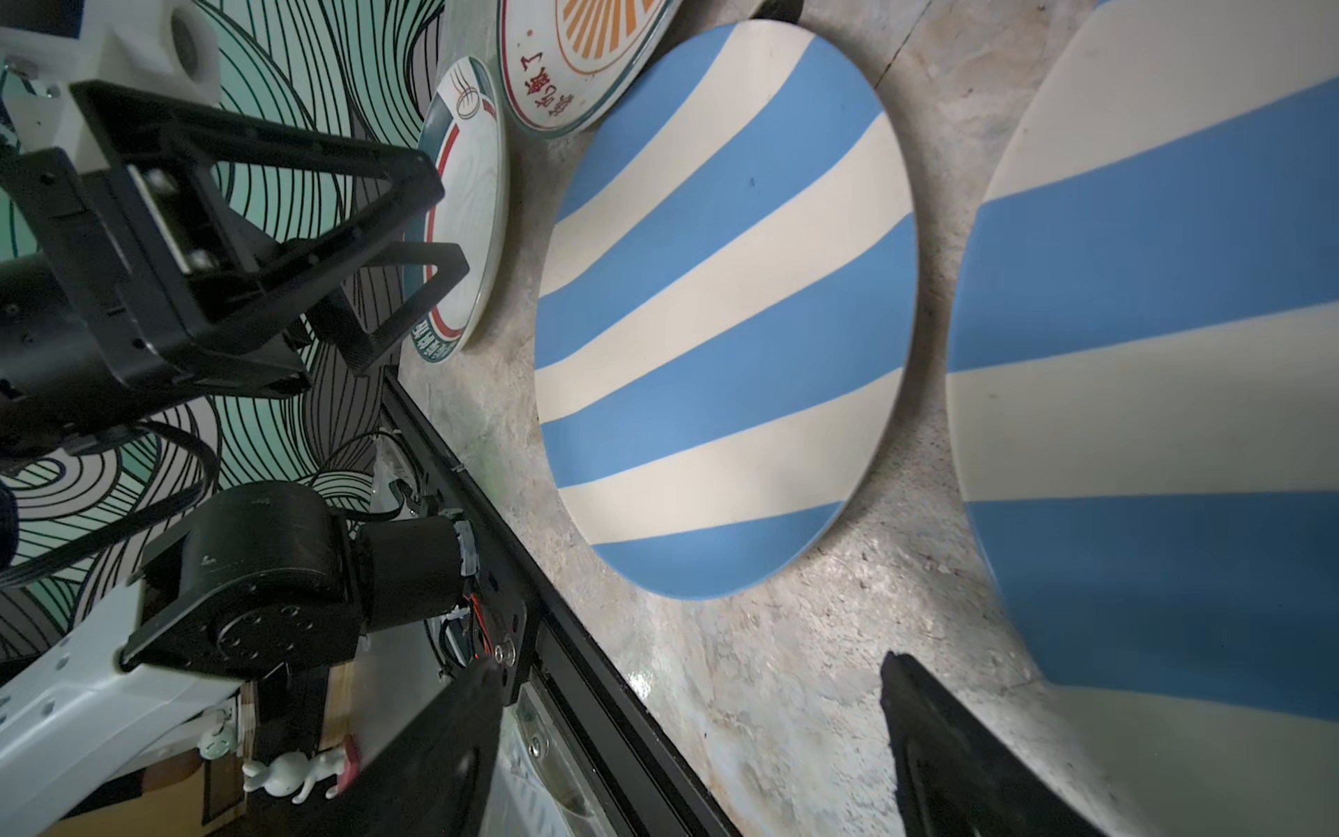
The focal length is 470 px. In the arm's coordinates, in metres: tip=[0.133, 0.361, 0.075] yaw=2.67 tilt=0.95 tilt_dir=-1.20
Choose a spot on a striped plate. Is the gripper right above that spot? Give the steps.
Striped plate: at (722, 329)
Where the gripper would land: (844, 609)
Gap right in the picture ≈ -0.043 m
Gap up in the picture ≈ 0.088 m
Picture right, in the arm's axes = (cos(yaw), sin(yaw)) = (cos(2.67), sin(2.67)) = (-0.891, 0.454)
Picture up, in the arm's axes = (-sin(yaw), cos(yaw)) = (-0.454, -0.891)
Move = gap right × picture right + gap up × picture up = -0.043 × (-0.891, 0.454) + 0.088 × (-0.454, -0.891) = (-0.002, -0.098) m
Goal = tip + move = (0.133, 0.361) + (-0.002, -0.098) = (0.131, 0.263) m
Length of the move = √((-0.002)² + (-0.098)²) = 0.098 m
Lined up (within 0.02 m)? 0.098 ≥ 0.02, so no
